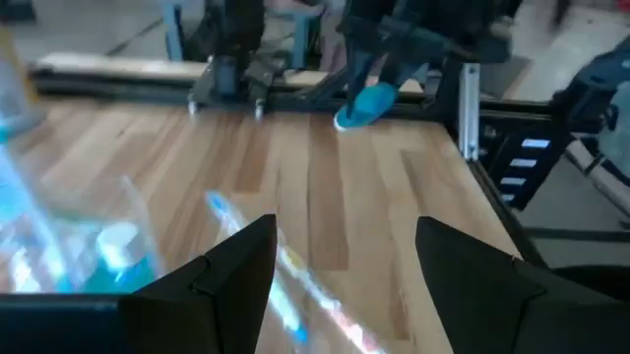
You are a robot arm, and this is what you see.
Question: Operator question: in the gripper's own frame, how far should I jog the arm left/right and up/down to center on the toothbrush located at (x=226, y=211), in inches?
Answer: Left: 4.2 inches / down: 3.7 inches

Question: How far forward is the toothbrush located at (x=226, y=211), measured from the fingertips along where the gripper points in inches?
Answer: 8.4 inches

